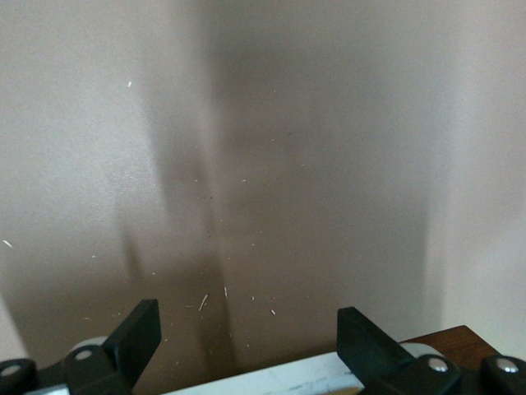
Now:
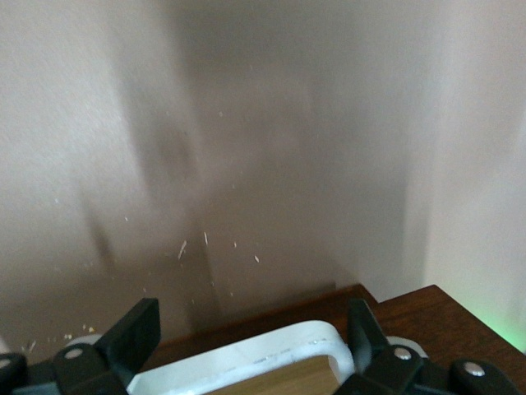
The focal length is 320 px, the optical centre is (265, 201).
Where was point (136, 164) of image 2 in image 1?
[163, 223]
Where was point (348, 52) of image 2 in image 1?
[359, 120]
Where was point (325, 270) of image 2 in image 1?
hidden
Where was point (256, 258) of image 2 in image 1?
[273, 311]
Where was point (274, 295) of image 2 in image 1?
[289, 346]
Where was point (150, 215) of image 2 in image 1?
[174, 269]
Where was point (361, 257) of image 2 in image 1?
[376, 309]
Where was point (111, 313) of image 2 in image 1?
hidden
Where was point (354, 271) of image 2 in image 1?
hidden
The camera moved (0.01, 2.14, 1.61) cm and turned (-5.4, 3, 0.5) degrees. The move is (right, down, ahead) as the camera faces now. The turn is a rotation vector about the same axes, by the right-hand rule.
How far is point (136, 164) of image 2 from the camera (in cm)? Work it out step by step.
Match in image 1: (163, 223)
Lens distortion: small
With the camera's turn undone = (163, 223) rotated by (5.4, -3, -0.5) degrees = (145, 194)
Disparity in y = 194 - 164 = 30 px
Pixels from centre = 194 - 201 = -7 px
Depth = (focal length · move down - pixels from centre · move ahead) / disparity = (320 · 2.14 - (-7) · 1.61) / 30 = (684.8 - (-11.27)) / 30 = 696.07 / 30 = 23.2 cm
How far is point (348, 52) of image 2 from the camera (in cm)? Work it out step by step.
Match in image 1: (359, 120)
Lens distortion: small
With the camera's turn undone = (359, 120) rotated by (5.4, -3, -0.5) degrees = (343, 88)
Disparity in y = 88 - 52 = 36 px
Pixels from centre = 88 - 201 = -113 px
Depth = (focal length · move down - pixels from centre · move ahead) / disparity = (320 · 2.14 - (-113) · 1.61) / 36 = (684.8 - (-181.93)) / 36 = 866.73 / 36 = 24.1 cm
